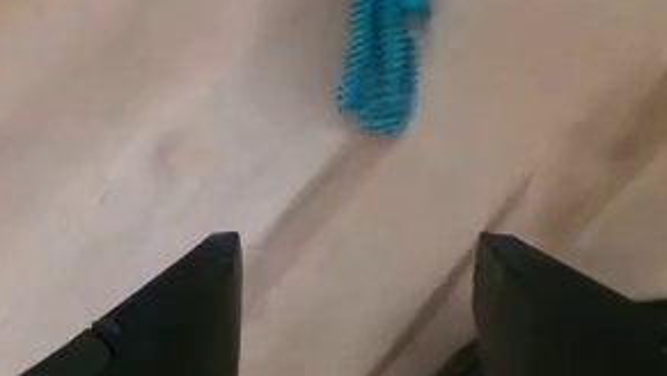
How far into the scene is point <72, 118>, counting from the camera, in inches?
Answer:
7.8 in
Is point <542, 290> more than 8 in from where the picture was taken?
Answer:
no
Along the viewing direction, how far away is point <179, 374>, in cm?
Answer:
7.2 cm
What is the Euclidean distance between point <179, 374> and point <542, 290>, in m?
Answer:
0.041 m
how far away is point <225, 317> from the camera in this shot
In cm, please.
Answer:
9.2 cm
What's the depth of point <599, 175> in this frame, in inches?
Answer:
8.2 in
